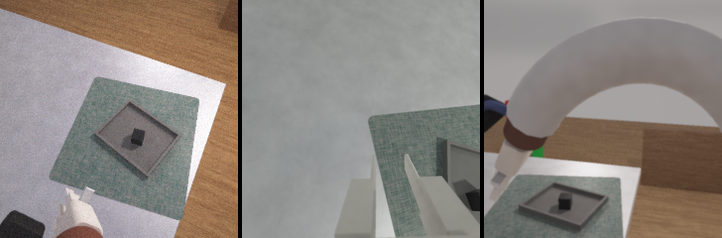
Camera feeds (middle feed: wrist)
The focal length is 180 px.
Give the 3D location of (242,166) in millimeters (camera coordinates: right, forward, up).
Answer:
(-178, 296, -71)

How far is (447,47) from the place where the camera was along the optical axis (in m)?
0.53

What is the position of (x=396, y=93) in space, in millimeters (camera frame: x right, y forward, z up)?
(84, 417, 58)

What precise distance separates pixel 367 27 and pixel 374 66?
0.13 m

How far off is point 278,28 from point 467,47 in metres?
0.54

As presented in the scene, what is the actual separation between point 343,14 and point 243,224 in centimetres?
48.5

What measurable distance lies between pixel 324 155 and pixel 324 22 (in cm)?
32.7

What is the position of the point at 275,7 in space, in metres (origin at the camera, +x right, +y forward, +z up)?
(-0.193, 0.442, 0.259)

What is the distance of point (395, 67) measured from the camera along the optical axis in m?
0.45

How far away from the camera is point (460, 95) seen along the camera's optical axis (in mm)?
462

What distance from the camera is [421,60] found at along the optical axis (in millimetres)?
482

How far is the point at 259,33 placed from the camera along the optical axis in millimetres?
402

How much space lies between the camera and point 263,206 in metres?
0.28

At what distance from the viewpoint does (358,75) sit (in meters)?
0.41

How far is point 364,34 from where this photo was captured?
471mm

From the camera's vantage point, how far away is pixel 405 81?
438 millimetres
